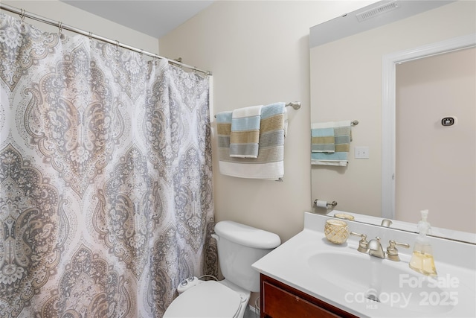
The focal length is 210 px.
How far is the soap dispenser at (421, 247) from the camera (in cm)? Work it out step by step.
Edges: (421, 210), (429, 276)
Physical size ≈ 25.9 cm
Apparent size = √((429 − 421)² + (276 − 210)²) = 66 px
Depth = focal length × physical size / apparent size = 210 × 25.9 / 66 = 82.4 cm
